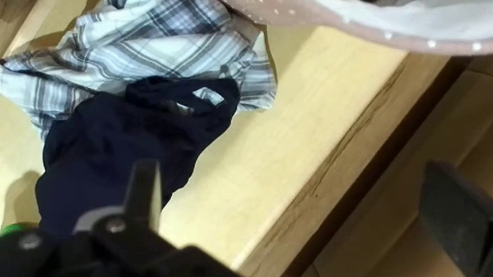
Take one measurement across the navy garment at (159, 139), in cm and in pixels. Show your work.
True span ≈ 27.9 cm
Edge pixels: (38, 180), (232, 115)
Span in the image = √((232 - 38)² + (180 - 115)²) = 205 px
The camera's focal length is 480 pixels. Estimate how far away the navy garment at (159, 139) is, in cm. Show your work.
Distance from the camera = focal length · true span / span in the image = 480 · 27.9 / 205 = 65.3 cm
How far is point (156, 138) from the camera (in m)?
0.600
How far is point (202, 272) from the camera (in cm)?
9.1
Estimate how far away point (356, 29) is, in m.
0.274
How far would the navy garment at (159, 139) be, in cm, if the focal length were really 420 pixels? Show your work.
Distance from the camera = focal length · true span / span in the image = 420 · 27.9 / 205 = 57.2 cm
